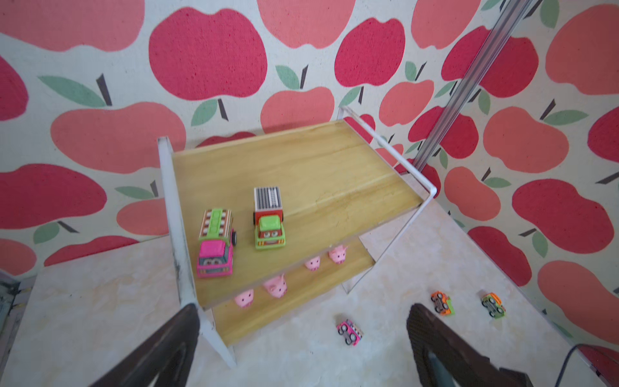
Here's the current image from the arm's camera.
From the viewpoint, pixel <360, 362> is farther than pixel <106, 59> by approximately 5.4 inches.
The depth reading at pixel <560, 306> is 22.5 inches.
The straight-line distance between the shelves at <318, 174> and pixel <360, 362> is 15.6 inches.
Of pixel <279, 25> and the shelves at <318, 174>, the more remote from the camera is pixel <279, 25>.
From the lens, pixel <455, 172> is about 29.5 inches away.
